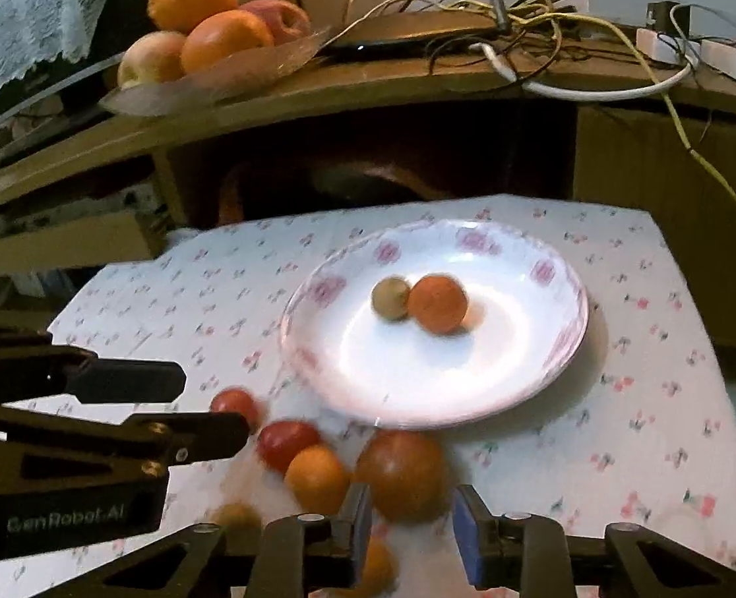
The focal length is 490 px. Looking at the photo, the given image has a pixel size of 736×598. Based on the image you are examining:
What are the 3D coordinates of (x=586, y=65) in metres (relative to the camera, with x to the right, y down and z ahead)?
(0.182, -0.212, 0.363)

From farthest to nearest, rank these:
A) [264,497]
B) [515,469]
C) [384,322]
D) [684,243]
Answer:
[684,243] > [384,322] > [264,497] > [515,469]

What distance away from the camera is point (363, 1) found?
67.4cm

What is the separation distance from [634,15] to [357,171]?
0.46 metres

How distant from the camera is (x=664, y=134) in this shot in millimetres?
334

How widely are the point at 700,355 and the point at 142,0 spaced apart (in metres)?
0.75

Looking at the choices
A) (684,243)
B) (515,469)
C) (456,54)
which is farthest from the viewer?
(456,54)

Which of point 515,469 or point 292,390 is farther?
point 292,390

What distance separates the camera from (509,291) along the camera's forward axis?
12.12 inches

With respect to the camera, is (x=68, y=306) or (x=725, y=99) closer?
(x=725, y=99)

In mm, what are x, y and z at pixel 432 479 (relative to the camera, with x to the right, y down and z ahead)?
(27, 76, 196)

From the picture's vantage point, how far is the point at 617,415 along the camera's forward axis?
22.6 centimetres

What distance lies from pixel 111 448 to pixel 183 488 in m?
0.13

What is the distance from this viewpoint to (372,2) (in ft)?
2.20

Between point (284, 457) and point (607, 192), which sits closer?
point (284, 457)

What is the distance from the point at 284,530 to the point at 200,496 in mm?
186

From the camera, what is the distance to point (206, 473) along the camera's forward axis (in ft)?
0.84

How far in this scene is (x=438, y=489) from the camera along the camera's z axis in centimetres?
19.8

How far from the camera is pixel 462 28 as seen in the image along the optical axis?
44.4cm

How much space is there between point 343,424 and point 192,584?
0.661ft

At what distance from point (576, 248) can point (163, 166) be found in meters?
0.40

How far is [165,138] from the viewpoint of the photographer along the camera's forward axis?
41.8 centimetres

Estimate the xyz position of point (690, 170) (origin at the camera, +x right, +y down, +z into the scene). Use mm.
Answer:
(266, -121, 340)
